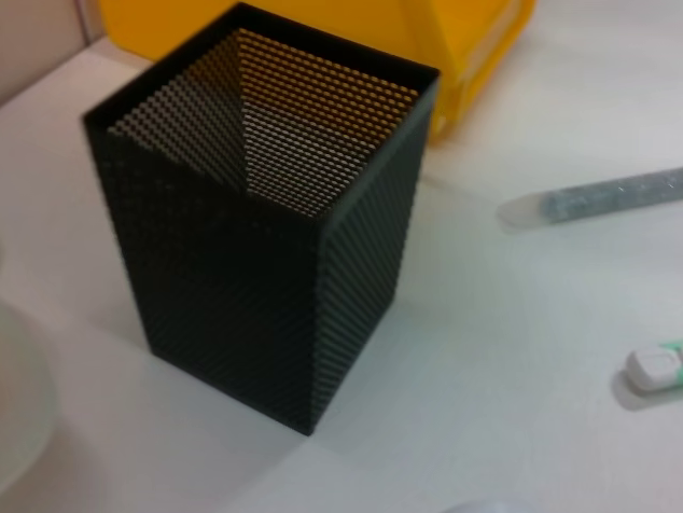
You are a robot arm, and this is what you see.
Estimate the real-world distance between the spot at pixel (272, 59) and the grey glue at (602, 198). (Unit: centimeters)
Somewhere around 17.3 cm.

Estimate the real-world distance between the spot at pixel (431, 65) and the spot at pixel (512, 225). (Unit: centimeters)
Somewhere around 8.1 cm.

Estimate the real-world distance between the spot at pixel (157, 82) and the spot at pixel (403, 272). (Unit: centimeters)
Somewhere around 13.3 cm.

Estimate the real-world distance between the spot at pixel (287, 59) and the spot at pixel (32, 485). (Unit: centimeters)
Somewhere around 16.1 cm.

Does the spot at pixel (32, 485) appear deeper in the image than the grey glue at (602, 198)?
Nope.

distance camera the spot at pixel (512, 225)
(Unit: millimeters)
Close to 299 mm.

